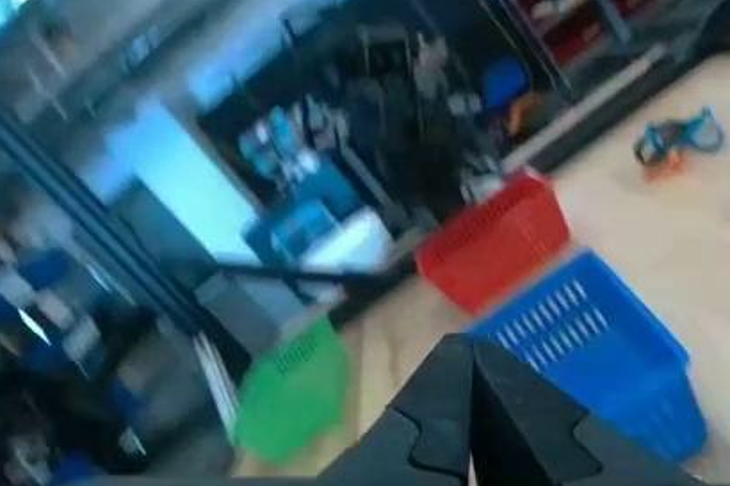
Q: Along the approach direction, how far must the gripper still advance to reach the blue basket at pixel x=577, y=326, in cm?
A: roughly 26.0 cm
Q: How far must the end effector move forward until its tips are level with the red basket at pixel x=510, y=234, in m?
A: roughly 0.411 m
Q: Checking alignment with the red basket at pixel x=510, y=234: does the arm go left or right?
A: right
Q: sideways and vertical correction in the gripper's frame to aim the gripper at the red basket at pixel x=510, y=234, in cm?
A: 7.2 cm right, 10.9 cm down
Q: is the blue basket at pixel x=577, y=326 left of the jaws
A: no
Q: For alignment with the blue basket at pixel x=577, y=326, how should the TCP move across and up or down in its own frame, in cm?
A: 9.8 cm right, 12.7 cm down
